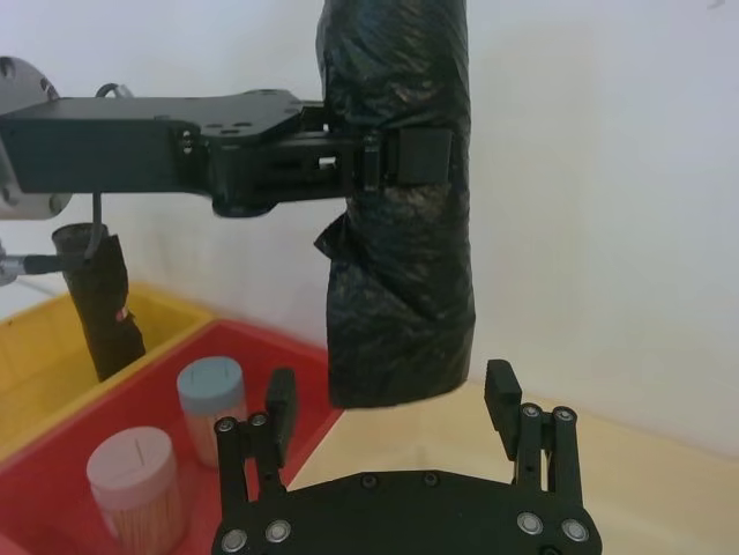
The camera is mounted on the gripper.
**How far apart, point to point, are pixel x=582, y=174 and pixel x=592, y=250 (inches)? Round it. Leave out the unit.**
2

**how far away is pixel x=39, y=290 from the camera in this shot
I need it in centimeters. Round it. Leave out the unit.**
62

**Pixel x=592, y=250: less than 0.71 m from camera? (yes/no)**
yes

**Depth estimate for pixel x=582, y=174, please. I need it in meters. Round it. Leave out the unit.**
0.28

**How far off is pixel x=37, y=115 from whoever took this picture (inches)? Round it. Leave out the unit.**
6

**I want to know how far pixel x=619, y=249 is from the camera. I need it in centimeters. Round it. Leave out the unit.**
29

